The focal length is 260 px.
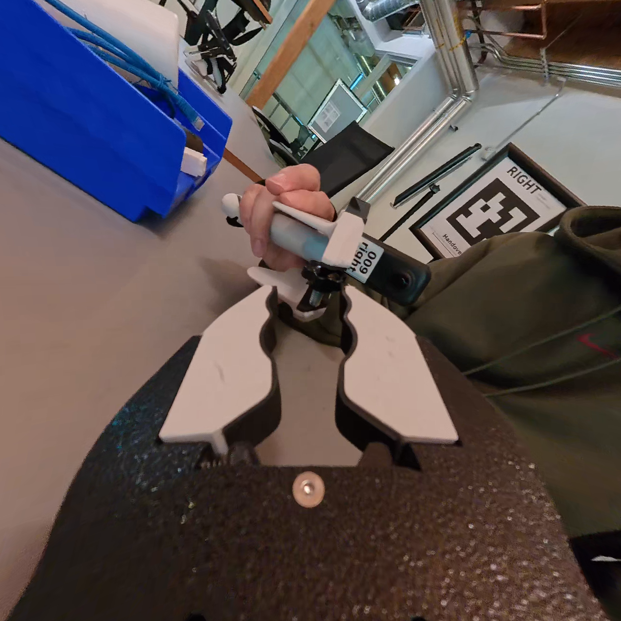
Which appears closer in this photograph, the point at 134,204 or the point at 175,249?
the point at 134,204

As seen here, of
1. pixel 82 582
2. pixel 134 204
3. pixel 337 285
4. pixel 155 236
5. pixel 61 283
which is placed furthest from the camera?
pixel 155 236

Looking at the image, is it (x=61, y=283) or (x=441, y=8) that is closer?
(x=61, y=283)

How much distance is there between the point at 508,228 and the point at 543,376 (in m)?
0.55

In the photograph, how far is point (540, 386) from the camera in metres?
0.30

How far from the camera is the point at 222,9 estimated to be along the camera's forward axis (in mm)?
3200

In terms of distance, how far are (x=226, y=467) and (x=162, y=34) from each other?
15.42 inches

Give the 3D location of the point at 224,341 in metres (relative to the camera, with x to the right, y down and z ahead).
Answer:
(-0.030, 0.011, 0.090)

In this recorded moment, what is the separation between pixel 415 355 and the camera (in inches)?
3.32

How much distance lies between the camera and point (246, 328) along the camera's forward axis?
0.10m

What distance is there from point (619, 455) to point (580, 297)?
0.551ft

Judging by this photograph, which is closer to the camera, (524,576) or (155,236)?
(524,576)

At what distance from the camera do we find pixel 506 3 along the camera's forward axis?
255.9cm

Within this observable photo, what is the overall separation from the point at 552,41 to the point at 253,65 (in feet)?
13.03

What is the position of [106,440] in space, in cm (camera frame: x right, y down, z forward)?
(-4.8, 3.0, 6.1)

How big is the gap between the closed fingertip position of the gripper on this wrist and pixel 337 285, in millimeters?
16

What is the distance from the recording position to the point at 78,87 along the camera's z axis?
0.18 m

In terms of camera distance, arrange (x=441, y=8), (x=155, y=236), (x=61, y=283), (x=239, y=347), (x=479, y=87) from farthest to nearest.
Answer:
(x=479, y=87) > (x=441, y=8) > (x=155, y=236) > (x=61, y=283) > (x=239, y=347)

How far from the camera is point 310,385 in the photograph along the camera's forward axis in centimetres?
28.8

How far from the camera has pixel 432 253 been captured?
30.86 inches

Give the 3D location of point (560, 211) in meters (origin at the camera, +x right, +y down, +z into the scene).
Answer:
(0.609, -0.242, 0.636)

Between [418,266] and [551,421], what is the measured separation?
0.758 feet

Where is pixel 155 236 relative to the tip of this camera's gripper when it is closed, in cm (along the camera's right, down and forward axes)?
(-15.4, -6.3, 11.7)

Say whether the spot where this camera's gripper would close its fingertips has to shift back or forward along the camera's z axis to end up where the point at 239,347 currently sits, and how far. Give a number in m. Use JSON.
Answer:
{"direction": "back", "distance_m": 0.056}

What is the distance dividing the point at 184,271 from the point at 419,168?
4.09 meters

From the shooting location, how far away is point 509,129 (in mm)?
2859

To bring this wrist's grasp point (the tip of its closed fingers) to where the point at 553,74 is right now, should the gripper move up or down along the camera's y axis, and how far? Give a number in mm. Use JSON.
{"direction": "up", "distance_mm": 2370}
